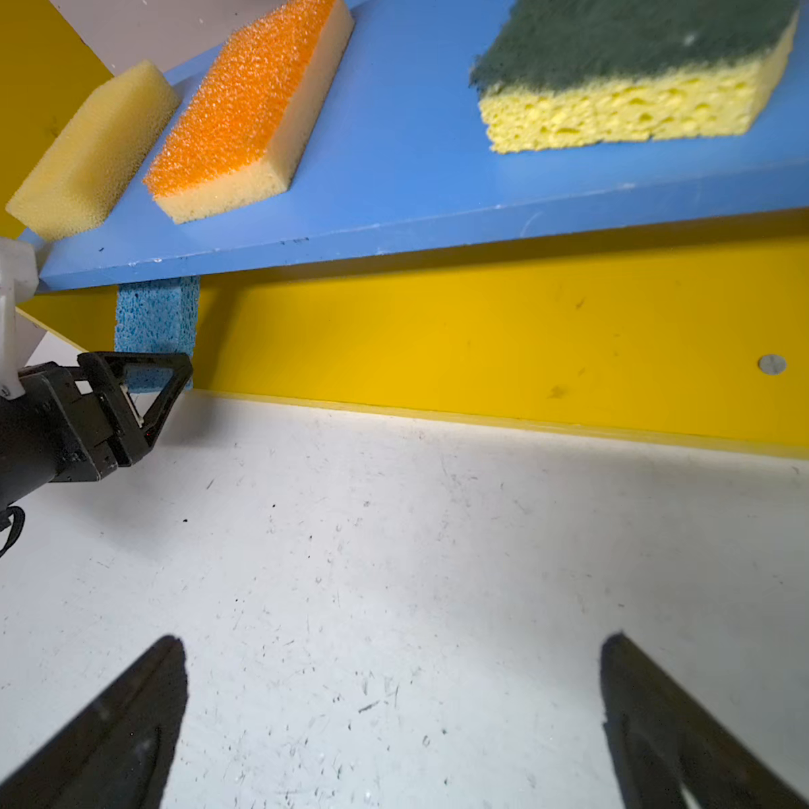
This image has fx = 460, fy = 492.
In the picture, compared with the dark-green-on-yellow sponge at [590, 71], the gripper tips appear lower.
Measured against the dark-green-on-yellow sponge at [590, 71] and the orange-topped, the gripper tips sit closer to the dark-green-on-yellow sponge.
